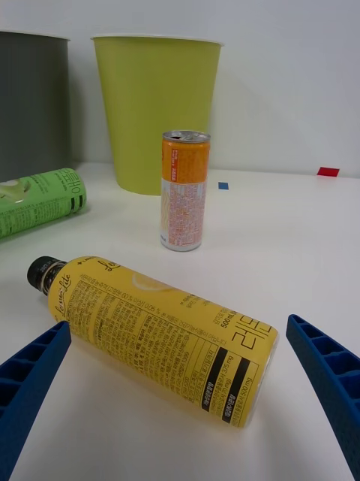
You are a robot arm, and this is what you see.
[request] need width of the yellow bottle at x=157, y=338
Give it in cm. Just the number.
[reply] 5.9
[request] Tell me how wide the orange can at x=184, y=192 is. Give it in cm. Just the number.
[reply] 5.0
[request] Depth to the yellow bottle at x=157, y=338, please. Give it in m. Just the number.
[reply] 0.180
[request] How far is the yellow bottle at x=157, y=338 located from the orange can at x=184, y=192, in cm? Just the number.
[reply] 17.9
